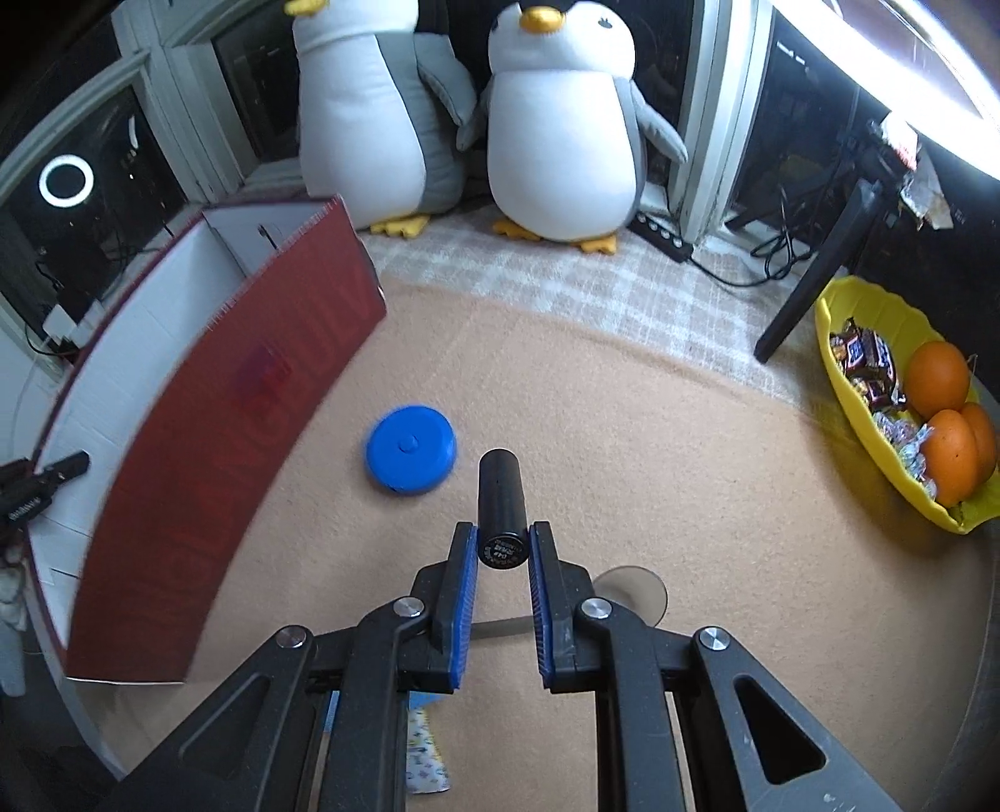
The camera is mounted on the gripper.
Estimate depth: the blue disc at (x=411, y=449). 20.0 cm
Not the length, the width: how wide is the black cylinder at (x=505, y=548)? 1.6 cm
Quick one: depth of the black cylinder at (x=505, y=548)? 11.7 cm
